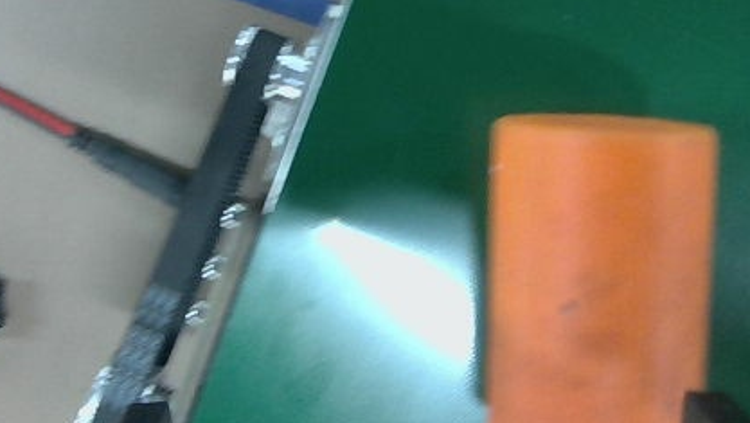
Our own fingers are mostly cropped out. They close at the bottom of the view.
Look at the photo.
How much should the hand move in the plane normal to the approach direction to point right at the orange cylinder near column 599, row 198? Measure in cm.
Shift 3.9 centimetres to the right and 3.8 centimetres up.
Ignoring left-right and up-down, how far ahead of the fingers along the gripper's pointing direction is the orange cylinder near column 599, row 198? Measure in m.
0.020 metres ahead.
